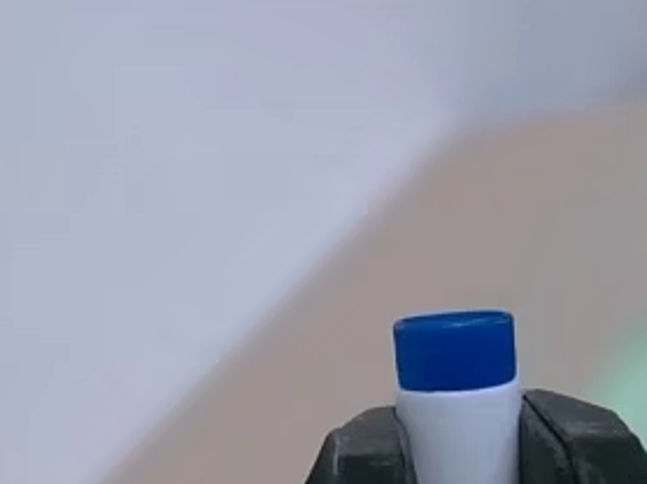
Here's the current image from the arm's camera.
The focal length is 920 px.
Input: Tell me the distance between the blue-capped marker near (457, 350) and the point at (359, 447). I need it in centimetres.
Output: about 1.7 cm
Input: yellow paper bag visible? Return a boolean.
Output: false
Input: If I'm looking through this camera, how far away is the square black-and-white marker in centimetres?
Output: no square black-and-white marker in this image
